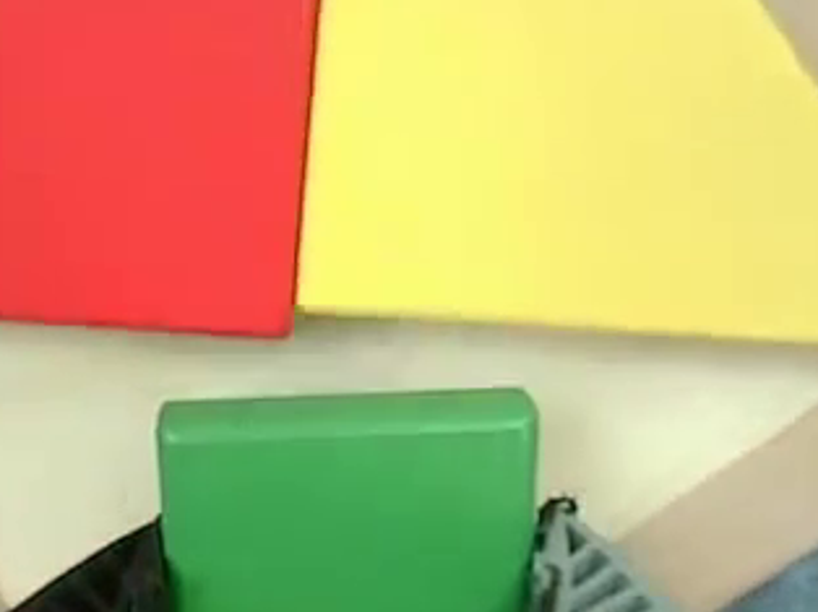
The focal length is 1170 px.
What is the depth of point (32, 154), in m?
0.11
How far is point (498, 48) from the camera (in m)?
0.10
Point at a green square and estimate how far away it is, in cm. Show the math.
Location: (347, 532)
Endpoints: (172, 576), (531, 561)
Apparent size = √((531 - 172)² + (576 - 561)²) = 359 px
Real size ≈ 3.7 cm
Distance = focal length · real size / apparent size = 1170 · 3.7 / 359 = 12.1 cm
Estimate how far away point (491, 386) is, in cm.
12.9
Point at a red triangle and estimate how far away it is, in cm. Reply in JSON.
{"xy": [53, 121], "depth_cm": 10.9}
